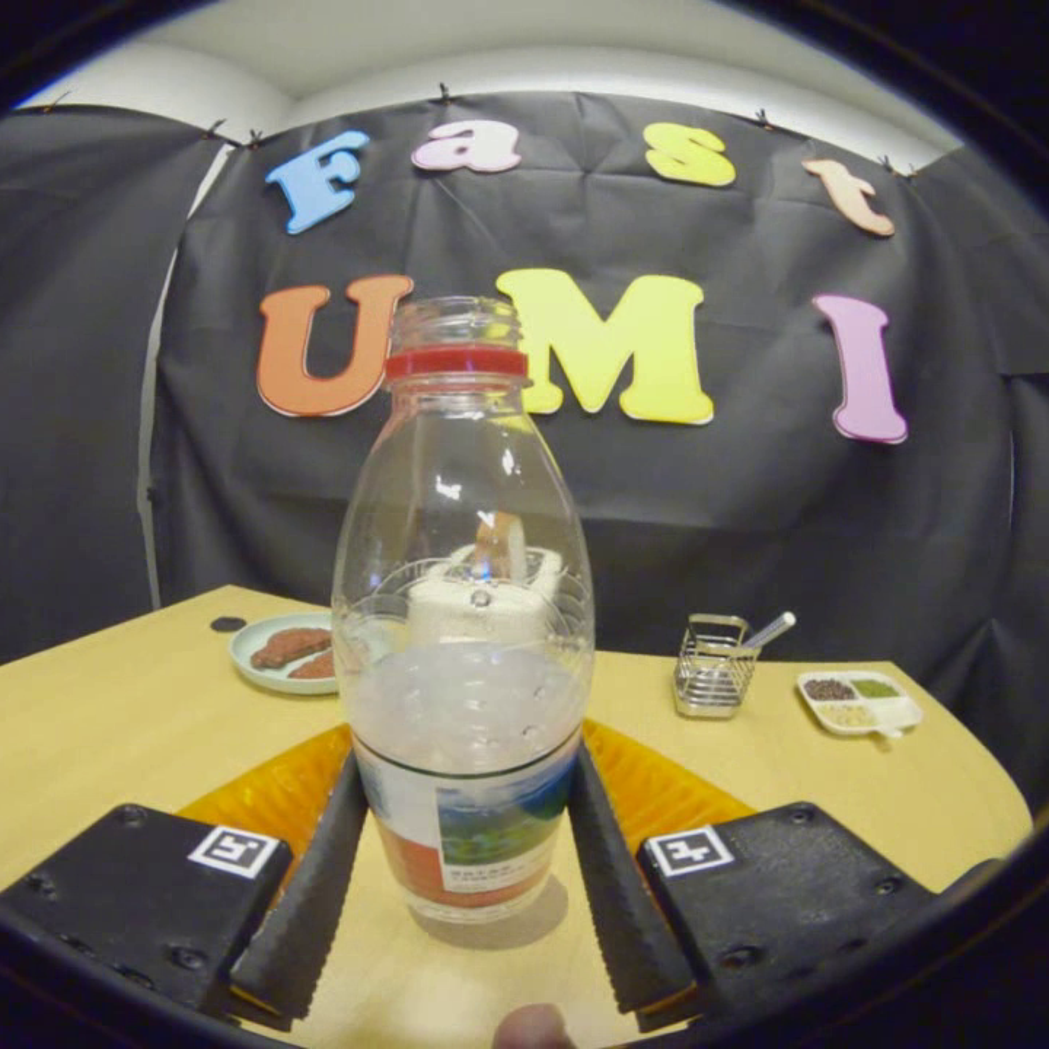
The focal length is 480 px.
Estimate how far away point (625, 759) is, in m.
0.111
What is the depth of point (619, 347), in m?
0.659
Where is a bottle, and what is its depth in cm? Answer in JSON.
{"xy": [461, 609], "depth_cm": 9.1}
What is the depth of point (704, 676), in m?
0.453
